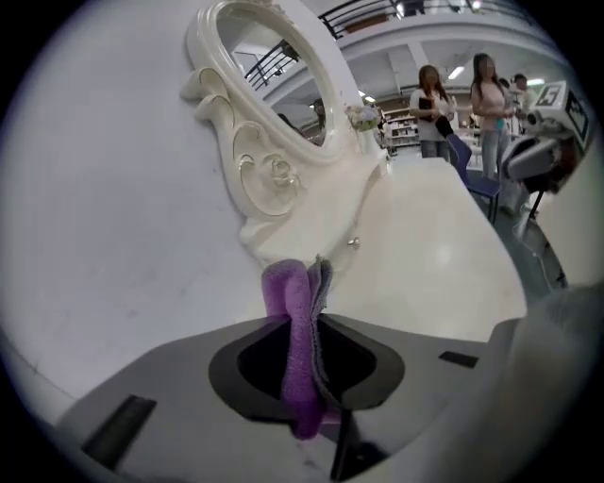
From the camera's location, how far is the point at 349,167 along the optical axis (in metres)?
0.49

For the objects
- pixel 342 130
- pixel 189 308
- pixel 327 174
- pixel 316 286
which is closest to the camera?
pixel 316 286

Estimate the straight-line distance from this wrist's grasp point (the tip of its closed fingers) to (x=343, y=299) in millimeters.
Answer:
125

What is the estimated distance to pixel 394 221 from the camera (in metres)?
0.30

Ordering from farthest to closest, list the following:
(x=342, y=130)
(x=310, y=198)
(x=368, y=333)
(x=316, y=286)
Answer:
(x=342, y=130)
(x=310, y=198)
(x=316, y=286)
(x=368, y=333)

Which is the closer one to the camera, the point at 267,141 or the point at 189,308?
the point at 189,308

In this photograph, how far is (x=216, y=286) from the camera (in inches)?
8.60

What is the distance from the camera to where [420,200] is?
32.0 cm

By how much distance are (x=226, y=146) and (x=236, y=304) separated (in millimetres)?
281

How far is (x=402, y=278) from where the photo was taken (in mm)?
195

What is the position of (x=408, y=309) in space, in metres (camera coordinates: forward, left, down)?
(0.157, -0.145, 0.094)

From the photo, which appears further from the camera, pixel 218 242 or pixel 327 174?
pixel 327 174

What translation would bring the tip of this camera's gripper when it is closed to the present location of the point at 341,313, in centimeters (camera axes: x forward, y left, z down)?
(8.7, -5.0, 5.5)

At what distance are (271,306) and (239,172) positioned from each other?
0.20 meters

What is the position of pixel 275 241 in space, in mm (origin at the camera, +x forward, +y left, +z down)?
(249, 49, -2)

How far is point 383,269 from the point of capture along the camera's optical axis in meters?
0.22

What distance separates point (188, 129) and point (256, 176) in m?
0.14

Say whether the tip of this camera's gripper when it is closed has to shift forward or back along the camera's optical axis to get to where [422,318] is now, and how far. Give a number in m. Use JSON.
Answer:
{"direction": "forward", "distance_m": 0.030}

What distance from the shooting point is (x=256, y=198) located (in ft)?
0.76

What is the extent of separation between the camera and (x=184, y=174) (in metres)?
0.16

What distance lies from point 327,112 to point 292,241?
1.914 feet

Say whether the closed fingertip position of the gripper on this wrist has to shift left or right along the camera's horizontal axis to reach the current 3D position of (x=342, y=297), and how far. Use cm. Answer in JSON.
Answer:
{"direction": "right", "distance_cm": 5.6}

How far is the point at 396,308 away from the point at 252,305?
261mm

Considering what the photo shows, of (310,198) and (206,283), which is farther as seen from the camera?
(310,198)

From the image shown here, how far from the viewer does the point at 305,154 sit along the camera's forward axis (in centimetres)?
31.1

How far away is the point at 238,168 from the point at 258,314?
26.5 centimetres

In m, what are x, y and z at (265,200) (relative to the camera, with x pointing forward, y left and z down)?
(0.246, 0.066, -0.075)
